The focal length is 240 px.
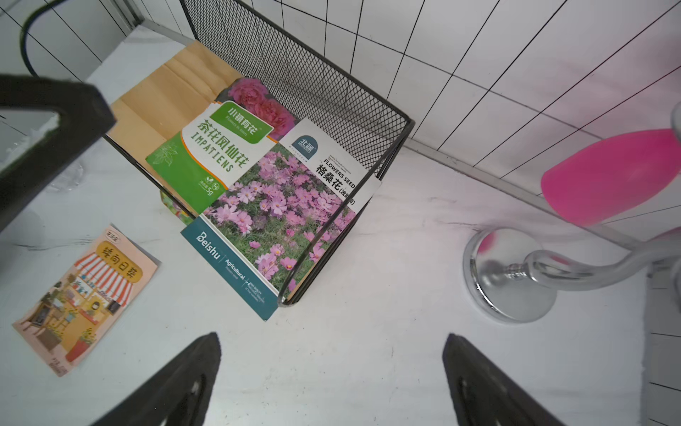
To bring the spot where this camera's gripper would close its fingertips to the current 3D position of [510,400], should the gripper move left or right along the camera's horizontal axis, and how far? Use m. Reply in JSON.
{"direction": "right", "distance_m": 0.046}

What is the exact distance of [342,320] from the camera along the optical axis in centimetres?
37.5

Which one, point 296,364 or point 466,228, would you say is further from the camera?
point 466,228

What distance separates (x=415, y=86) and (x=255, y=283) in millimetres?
372

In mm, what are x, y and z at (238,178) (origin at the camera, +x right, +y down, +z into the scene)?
(-99, -35, 251)

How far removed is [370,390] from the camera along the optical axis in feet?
1.146

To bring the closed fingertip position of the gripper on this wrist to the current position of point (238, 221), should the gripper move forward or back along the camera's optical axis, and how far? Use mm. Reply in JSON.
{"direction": "forward", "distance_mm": 141}

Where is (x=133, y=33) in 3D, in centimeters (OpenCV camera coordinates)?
(-43.4, -36.5, 52.0)

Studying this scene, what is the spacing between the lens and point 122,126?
0.260 metres

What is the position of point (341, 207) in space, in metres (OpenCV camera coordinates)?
(0.009, -0.006, 0.237)

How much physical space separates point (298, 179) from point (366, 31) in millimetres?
259

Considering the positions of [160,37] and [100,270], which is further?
[160,37]

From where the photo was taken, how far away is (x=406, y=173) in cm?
45.7

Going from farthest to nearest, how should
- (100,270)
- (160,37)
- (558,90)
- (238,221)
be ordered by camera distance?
(160,37), (100,270), (558,90), (238,221)

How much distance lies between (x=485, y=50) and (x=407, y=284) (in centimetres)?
33.0

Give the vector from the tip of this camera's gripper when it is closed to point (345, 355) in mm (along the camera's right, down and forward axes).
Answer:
(19, 150, 265)

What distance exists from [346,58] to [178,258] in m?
0.416

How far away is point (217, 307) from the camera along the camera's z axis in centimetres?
36.7

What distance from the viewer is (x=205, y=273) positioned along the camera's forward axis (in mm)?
380

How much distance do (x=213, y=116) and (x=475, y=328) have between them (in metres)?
0.470

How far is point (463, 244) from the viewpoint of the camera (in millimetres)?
425

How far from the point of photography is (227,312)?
0.366 meters

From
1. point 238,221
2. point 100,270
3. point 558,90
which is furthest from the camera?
point 100,270

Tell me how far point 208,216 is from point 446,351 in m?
0.223

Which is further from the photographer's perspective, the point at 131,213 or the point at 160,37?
the point at 160,37

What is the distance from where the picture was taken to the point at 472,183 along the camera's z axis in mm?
462

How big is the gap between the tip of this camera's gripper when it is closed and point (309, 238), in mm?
148
